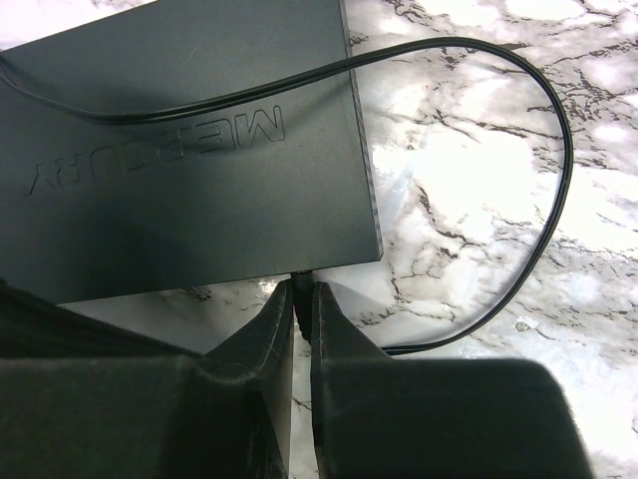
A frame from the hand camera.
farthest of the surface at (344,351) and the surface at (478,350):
surface at (478,350)
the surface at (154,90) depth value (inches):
5.2
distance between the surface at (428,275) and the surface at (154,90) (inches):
4.6
